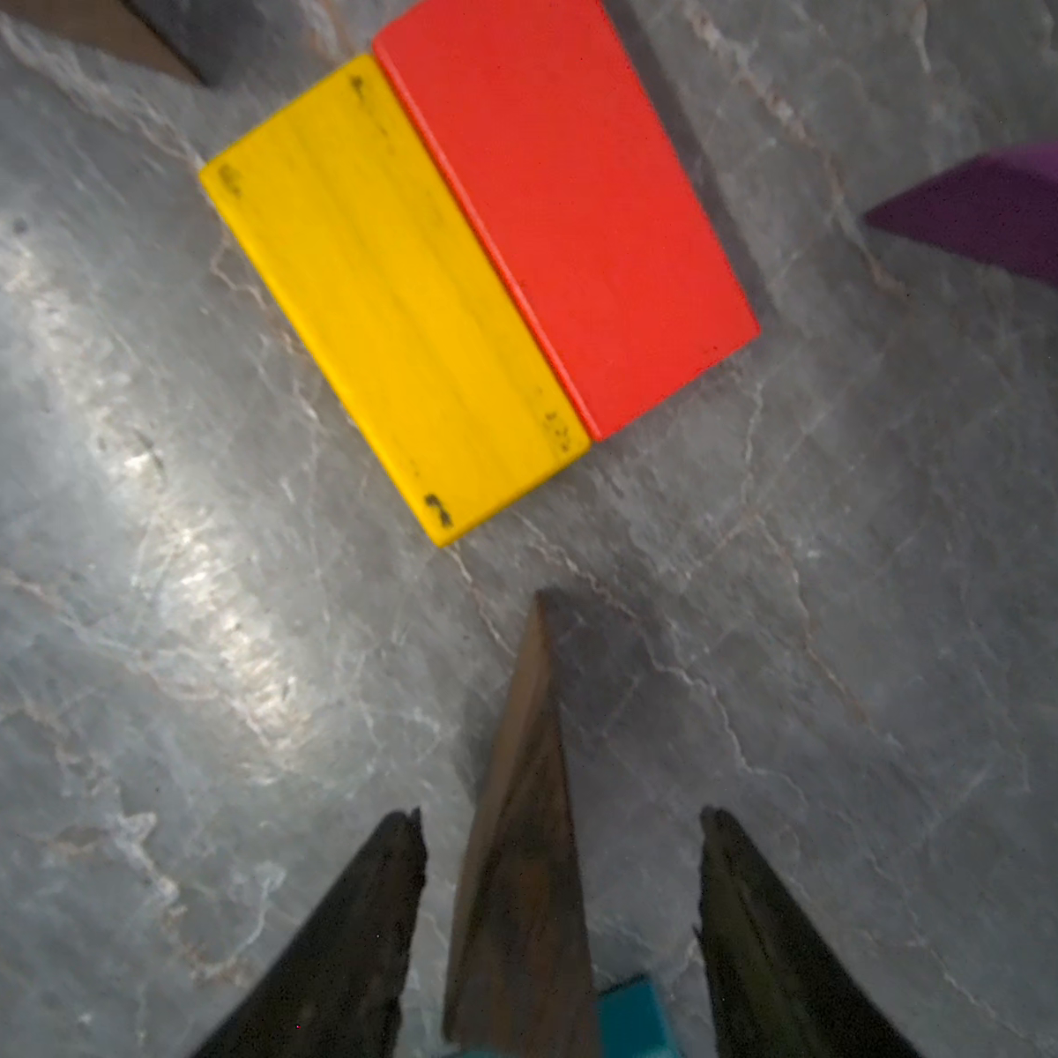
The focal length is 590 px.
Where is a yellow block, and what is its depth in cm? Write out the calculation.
Location: (339, 207)
Edge pixels: (315, 356), (482, 248)
Size in pixels = sqrt((482 - 315)^2 + (356 - 248)^2) = 199 px
Physical size ≈ 2.8 cm
Distance = focal length * physical size / size in pixels = 590 * 2.8 / 199 = 8.3 cm
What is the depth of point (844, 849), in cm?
12.3
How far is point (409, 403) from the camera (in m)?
0.087
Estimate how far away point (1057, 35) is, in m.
0.099
